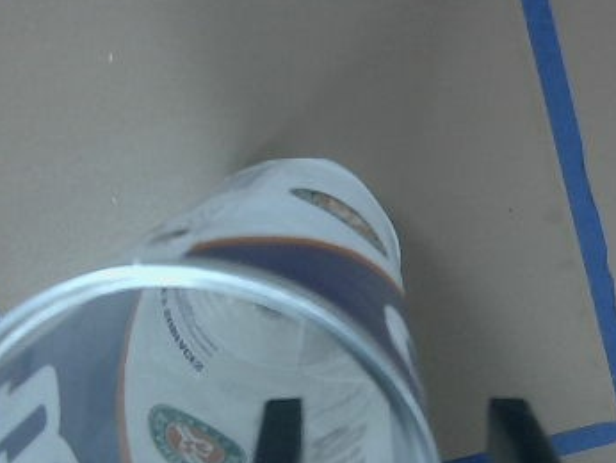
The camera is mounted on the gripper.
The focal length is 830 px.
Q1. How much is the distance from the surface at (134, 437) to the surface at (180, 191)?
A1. 137 millimeters

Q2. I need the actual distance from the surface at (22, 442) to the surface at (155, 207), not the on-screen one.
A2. 167 millimeters

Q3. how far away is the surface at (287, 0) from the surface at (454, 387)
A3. 162 millimeters

